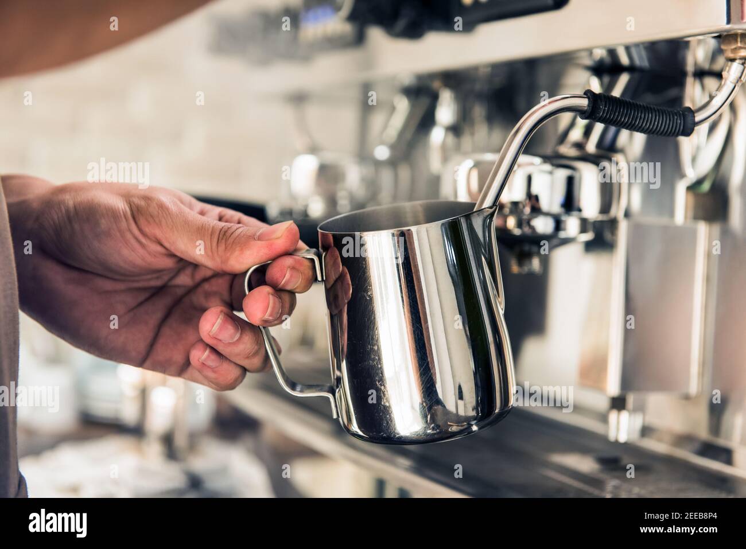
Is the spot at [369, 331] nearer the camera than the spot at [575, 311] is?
yes
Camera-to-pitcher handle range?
0.494 m
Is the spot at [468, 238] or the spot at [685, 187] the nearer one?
the spot at [468, 238]
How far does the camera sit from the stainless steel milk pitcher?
0.434 m
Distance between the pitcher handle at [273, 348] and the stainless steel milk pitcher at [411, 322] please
0.089 m
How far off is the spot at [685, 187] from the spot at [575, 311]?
0.109 m
